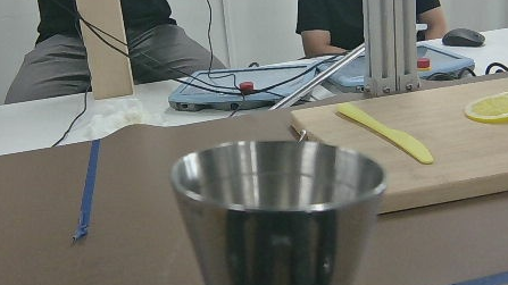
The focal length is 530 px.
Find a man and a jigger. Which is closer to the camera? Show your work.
Man: at (329, 28), depth: about 178.3 cm
Jigger: at (279, 214), depth: about 11.6 cm
Compare the depths: 11.6 < 178.3
Closer: jigger
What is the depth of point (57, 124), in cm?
110.1
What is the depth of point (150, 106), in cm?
115.8
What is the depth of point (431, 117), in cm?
56.9
